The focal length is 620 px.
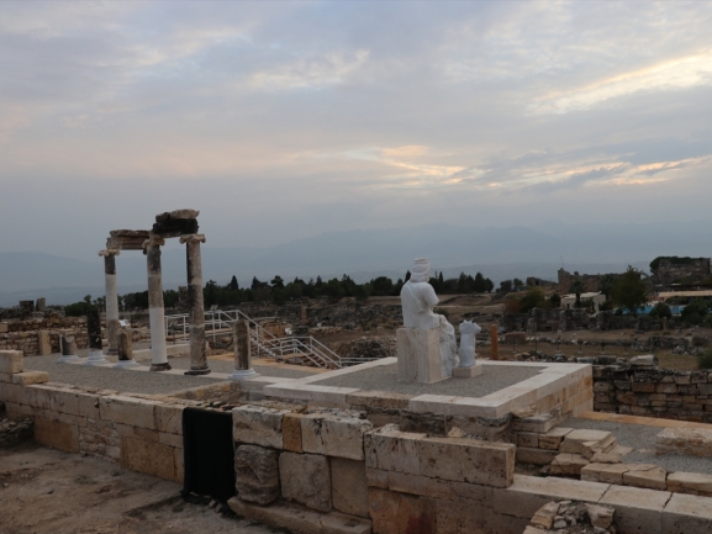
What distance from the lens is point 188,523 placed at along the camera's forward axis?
7.22 meters

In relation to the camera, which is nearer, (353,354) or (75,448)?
(75,448)

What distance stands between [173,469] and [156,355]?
8.64 m

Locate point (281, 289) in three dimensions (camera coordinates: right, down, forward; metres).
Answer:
(-8.42, 2.54, 70.34)

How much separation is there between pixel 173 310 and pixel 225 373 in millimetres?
34139

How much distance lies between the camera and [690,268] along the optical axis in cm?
7043

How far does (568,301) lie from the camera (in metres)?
52.0

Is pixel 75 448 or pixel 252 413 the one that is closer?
pixel 252 413

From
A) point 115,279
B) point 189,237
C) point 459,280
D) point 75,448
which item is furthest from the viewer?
point 459,280

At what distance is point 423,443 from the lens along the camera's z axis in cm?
611

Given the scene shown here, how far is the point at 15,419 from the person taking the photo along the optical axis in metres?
12.3

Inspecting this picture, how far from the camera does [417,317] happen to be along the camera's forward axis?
12.3 meters

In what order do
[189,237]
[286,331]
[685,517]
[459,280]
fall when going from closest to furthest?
[685,517], [189,237], [286,331], [459,280]

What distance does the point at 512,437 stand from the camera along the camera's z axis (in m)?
9.28

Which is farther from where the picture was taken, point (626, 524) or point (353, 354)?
point (353, 354)

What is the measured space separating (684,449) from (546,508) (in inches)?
167

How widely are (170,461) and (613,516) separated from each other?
6084 millimetres

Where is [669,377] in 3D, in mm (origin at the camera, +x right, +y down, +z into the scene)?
(7091, 2515, 13768)

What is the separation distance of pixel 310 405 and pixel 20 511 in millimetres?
5055

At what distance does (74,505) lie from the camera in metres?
8.02

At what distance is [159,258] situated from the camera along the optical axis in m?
17.1

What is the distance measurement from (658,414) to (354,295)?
175ft

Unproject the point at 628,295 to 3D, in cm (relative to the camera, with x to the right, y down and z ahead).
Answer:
(1896, 198, 4238)
